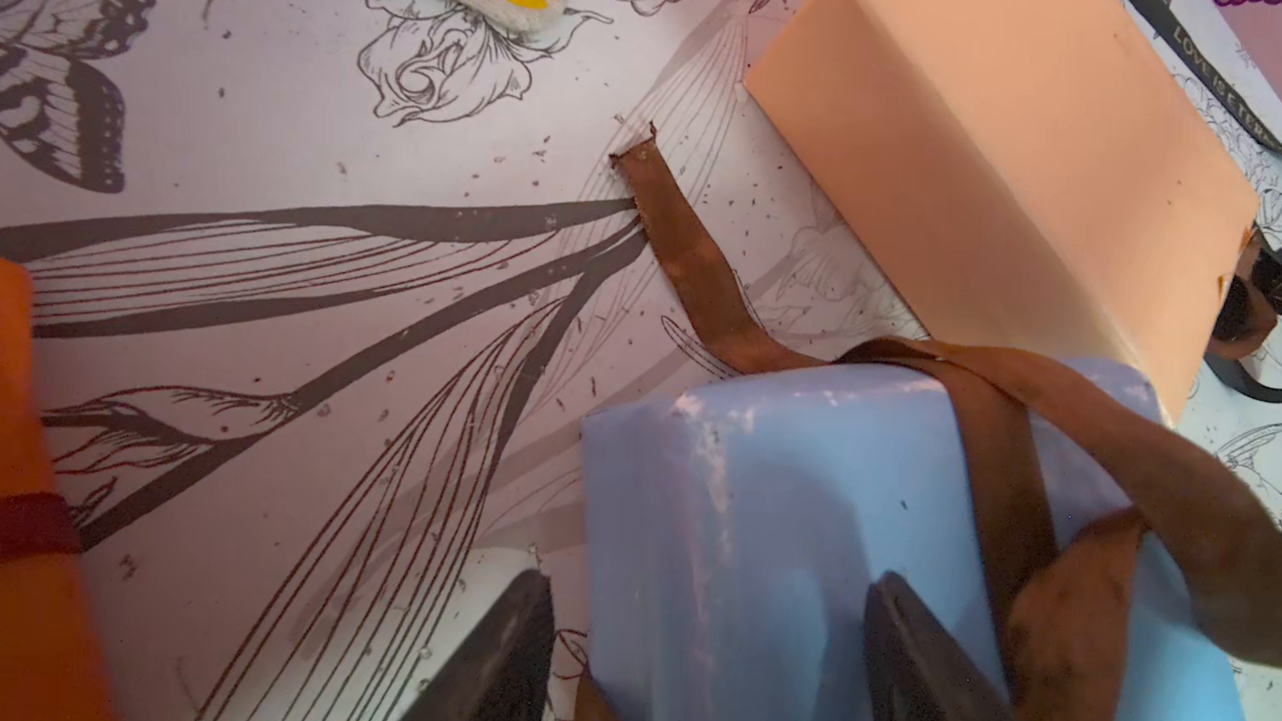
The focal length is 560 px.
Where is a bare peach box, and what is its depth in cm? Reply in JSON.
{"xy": [969, 93], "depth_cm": 17.0}
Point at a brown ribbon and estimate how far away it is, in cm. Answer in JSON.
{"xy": [1191, 485], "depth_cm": 10.3}
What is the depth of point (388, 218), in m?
0.157
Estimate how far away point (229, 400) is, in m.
0.133
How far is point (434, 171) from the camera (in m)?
0.165
